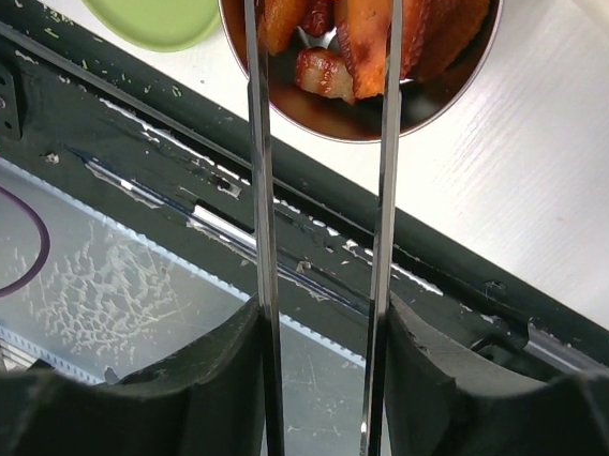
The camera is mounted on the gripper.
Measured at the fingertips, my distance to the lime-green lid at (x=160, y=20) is 8.0 inches.
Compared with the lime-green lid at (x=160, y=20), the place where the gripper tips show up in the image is lower.
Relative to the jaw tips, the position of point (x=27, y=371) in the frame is lower.
